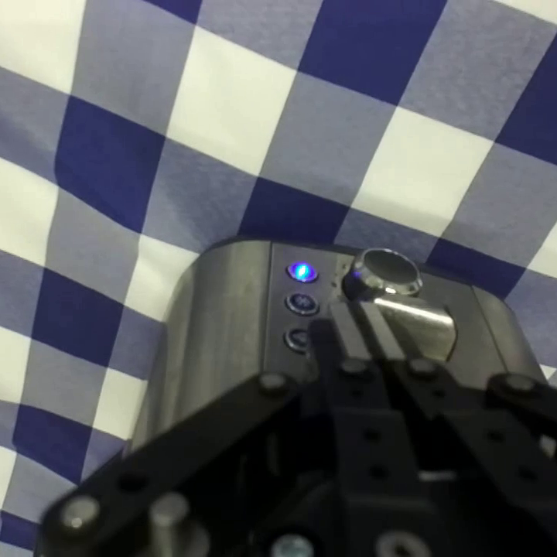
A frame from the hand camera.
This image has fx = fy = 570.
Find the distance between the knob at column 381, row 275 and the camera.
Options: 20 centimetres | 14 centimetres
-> 20 centimetres
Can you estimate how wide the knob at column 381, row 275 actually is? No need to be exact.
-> 3 centimetres
